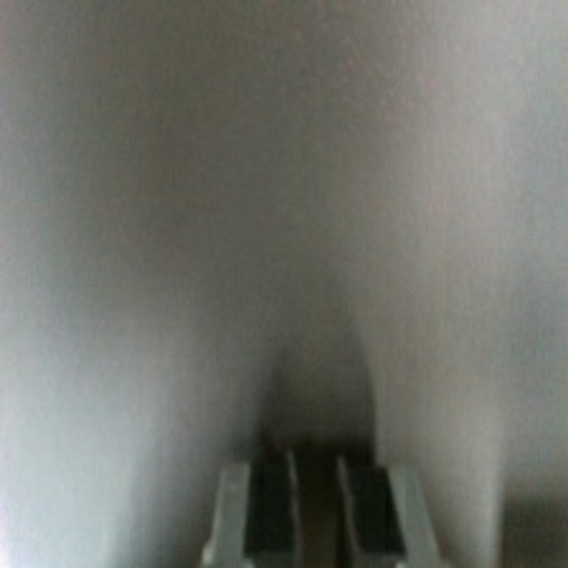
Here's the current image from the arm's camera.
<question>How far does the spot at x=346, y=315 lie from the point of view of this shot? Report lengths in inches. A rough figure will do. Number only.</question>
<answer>3</answer>
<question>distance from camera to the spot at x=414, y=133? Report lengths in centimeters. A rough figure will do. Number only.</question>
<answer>8</answer>
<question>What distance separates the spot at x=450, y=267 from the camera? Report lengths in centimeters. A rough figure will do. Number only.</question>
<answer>8</answer>
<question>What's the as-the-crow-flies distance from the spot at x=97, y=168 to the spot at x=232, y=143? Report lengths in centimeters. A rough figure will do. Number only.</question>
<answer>3</answer>
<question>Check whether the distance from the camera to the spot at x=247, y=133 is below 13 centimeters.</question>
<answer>yes</answer>
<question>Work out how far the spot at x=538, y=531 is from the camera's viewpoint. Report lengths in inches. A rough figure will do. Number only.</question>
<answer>4</answer>
